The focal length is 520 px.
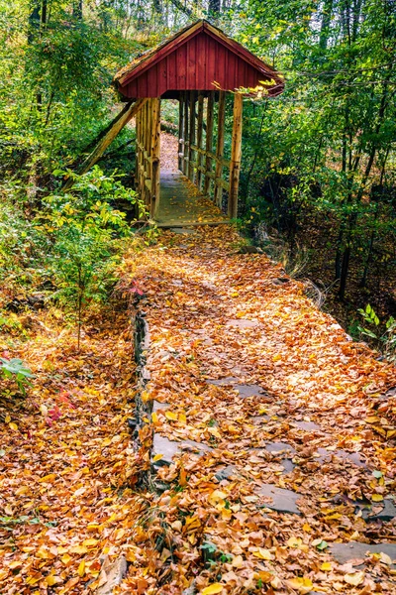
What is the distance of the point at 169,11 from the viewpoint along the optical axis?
104 feet

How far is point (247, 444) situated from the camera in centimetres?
455

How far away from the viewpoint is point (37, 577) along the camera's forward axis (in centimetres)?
395

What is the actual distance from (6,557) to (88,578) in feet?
2.64

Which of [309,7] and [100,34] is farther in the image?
[100,34]

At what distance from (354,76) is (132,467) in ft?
29.3

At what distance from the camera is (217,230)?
11.9 meters

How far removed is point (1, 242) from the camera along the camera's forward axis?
7918 mm

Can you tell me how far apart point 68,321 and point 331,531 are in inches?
233

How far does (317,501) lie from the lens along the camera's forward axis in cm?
388

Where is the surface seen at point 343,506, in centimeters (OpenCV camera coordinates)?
(105, 151, 380)

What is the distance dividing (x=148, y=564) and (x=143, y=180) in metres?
11.9

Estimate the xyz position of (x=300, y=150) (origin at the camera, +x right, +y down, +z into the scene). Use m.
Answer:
(2.85, -4.10, 14.58)

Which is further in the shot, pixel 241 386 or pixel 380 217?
pixel 380 217

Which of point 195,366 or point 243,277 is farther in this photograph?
point 243,277

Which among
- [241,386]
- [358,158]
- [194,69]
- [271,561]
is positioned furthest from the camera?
[358,158]

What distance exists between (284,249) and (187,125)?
836 cm

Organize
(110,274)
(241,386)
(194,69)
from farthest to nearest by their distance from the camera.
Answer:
(194,69) > (110,274) > (241,386)

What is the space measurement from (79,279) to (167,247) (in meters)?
2.90

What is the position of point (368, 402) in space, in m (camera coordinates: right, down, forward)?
(1.66, 1.02, 5.10)

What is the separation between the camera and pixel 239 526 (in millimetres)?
3434

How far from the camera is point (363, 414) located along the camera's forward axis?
16.3ft

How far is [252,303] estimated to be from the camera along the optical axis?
790 cm
